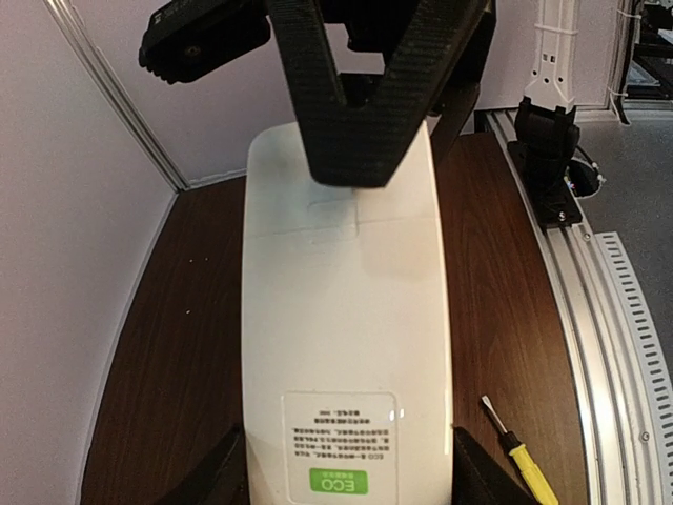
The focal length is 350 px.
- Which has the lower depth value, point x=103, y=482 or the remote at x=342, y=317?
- The remote at x=342, y=317 is closer.
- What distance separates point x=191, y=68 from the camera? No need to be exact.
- It's 5 in away.
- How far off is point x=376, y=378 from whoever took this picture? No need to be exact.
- Estimated at 3 in.
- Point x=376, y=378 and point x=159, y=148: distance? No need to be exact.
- roughly 33 in
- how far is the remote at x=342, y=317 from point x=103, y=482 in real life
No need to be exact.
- Approximately 23 in.
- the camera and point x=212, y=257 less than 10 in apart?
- no
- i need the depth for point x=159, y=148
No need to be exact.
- The depth is 28 in.
